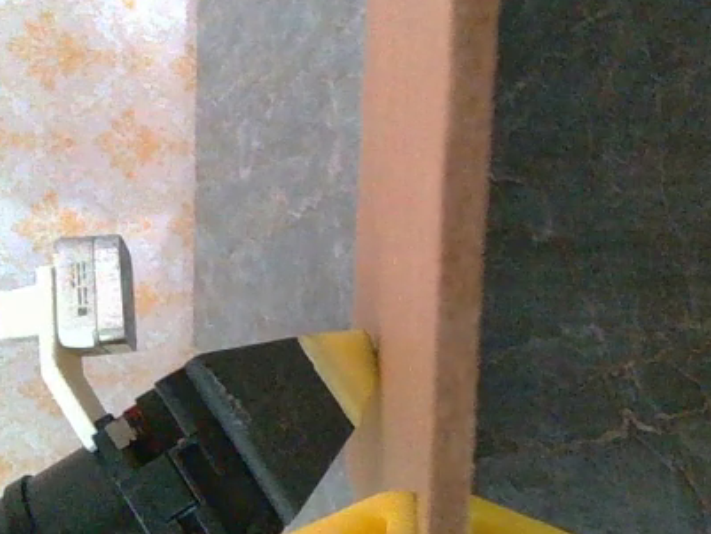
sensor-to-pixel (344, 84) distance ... 34.8 cm
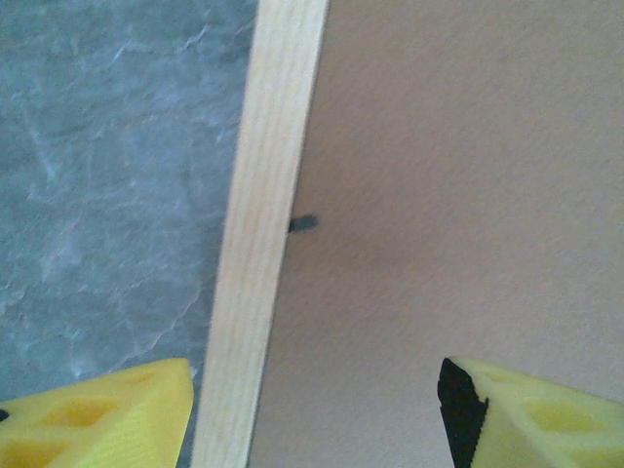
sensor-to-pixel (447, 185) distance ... 13.6 cm
